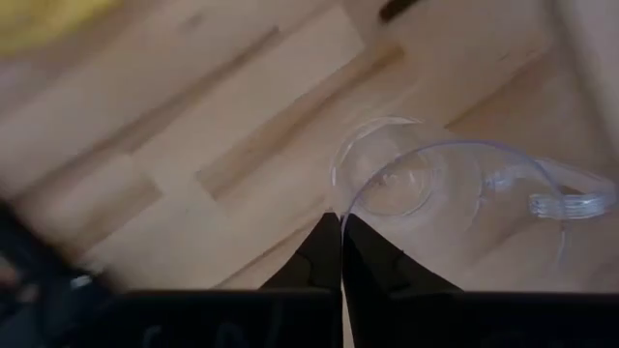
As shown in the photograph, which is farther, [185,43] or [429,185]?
[429,185]

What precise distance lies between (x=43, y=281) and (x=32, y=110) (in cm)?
13.4

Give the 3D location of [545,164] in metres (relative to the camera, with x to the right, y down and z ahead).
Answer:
(0.222, -0.012, 0.295)

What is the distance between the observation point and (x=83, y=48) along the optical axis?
23.0cm

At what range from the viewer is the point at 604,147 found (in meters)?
0.299

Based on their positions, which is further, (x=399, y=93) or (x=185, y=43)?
(x=399, y=93)

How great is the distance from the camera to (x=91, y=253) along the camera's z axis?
264mm

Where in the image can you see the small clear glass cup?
(416,184)

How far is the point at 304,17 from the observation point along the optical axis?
0.243 metres

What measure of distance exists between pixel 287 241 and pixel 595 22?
33.5 centimetres

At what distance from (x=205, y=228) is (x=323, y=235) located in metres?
0.210

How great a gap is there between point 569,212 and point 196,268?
0.365m

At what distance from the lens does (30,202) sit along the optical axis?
0.816 feet

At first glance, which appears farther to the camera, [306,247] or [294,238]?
[294,238]

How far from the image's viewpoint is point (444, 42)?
10.20 inches

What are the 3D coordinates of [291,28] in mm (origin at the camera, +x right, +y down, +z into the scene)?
(-16, -116, 244)

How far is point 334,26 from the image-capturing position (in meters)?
0.247

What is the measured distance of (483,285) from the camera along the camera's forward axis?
0.319 metres
